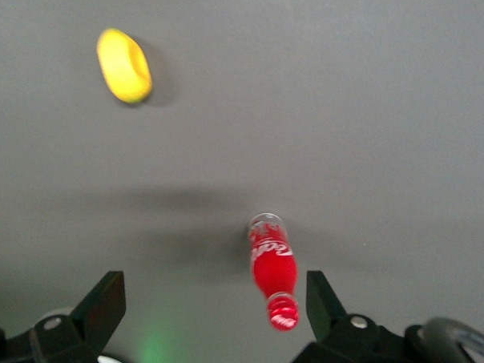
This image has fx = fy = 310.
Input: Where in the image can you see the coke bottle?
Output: x=273, y=268
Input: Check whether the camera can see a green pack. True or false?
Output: False.
